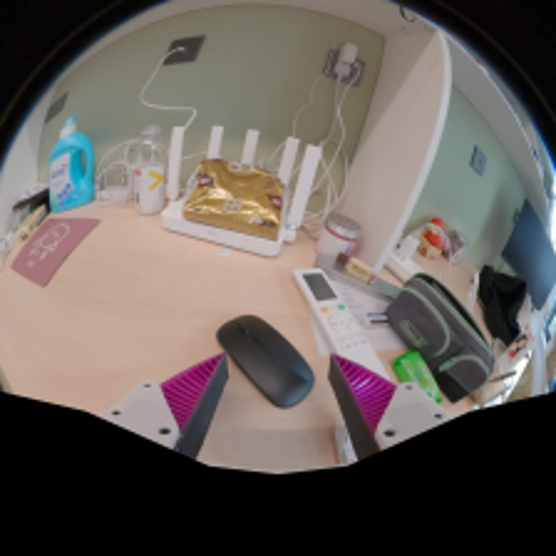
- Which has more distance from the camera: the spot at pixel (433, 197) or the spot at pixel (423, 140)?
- the spot at pixel (433, 197)
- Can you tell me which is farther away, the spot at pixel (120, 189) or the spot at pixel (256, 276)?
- the spot at pixel (120, 189)
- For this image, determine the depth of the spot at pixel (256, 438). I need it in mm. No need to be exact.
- 152 millimeters
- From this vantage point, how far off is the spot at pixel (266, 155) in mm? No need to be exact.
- 442 millimeters
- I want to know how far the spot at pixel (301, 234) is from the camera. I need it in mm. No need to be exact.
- 440 millimeters
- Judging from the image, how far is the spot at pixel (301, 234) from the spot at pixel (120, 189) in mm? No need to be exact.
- 460 millimeters
